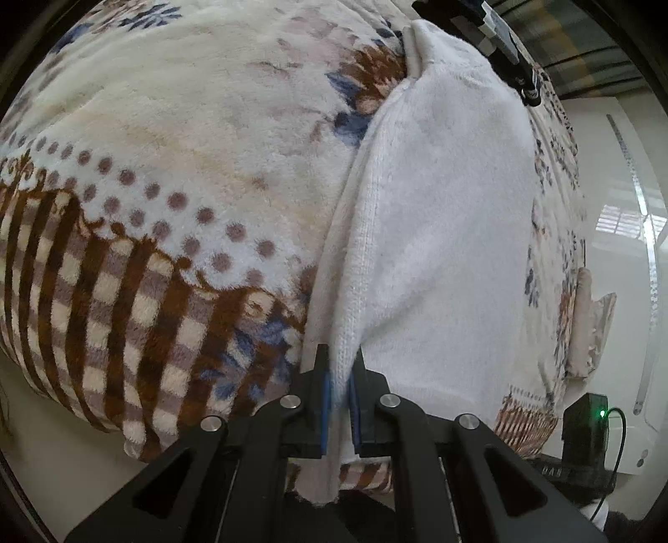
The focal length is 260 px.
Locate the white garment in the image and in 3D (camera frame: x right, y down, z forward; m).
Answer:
(438, 229), at (0.086, -0.047, 0.212)

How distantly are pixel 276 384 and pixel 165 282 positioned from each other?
9.5 cm

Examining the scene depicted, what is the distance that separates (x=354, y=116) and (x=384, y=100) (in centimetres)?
4.6

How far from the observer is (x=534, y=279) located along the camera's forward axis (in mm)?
341

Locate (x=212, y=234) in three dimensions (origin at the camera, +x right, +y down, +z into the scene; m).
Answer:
(-0.075, -0.029, 0.141)

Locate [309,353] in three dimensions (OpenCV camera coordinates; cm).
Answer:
(-1.8, 4.3, 15.4)

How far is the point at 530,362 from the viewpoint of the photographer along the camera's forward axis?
0.355 m

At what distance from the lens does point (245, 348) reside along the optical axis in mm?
150

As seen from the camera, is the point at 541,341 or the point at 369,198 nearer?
the point at 369,198

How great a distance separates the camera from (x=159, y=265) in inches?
4.91

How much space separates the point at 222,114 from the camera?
13.5 cm

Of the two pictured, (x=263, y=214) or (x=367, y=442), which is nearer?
(x=367, y=442)

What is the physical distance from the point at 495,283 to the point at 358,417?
262 millimetres

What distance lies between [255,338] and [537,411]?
24.11 inches

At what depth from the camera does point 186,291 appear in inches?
5.24

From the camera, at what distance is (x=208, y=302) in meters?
0.140

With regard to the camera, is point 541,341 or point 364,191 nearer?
point 364,191

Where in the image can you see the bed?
(125,125)

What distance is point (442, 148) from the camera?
0.207 metres
